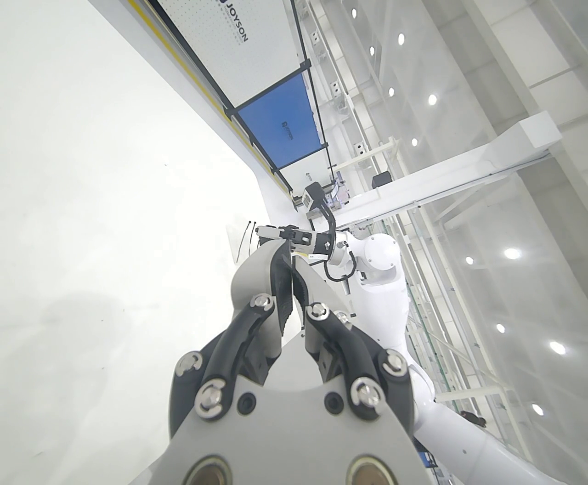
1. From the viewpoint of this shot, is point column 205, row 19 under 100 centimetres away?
No
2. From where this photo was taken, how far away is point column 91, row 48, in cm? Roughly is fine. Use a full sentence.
Seen from the camera, point column 91, row 48 lies at a depth of 26 centimetres.
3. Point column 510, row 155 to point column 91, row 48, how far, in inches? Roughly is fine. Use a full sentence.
Between point column 510, row 155 and point column 91, row 48, the distance is 122 inches.
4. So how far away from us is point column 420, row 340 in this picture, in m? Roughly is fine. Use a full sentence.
Relative to the camera, point column 420, row 340 sits at a depth of 4.85 metres.
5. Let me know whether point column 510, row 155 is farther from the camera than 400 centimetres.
No
